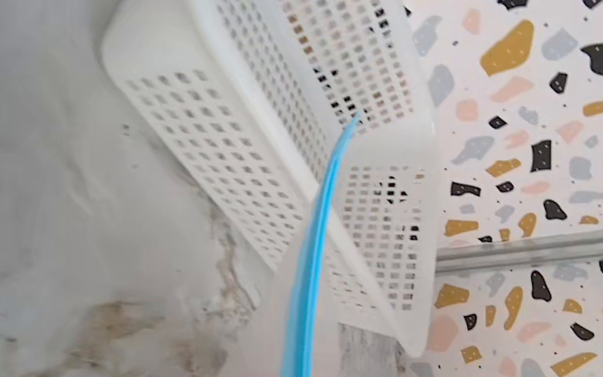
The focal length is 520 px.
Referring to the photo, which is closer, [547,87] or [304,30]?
[304,30]

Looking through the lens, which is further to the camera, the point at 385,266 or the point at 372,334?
the point at 372,334

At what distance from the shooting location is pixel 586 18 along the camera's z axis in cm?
52.1

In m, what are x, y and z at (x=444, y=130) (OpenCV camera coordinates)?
(0.174, -0.058, 0.652)

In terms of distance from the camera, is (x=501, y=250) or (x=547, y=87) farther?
(x=501, y=250)

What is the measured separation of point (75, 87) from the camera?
0.962 feet

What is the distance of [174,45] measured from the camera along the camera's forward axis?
0.850 ft

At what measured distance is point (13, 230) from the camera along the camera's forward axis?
0.244m

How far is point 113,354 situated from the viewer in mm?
277

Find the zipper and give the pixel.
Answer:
[314,283]

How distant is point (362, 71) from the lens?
1.748 ft

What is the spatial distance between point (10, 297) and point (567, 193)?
66.9 cm

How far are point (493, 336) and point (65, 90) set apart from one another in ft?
2.182

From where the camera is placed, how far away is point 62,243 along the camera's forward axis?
26.5 centimetres

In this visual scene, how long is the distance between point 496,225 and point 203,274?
54.4 centimetres

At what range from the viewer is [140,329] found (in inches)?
11.70

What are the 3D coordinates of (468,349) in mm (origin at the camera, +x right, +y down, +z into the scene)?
(252, 230, 752)

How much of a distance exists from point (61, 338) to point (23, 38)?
0.138 meters
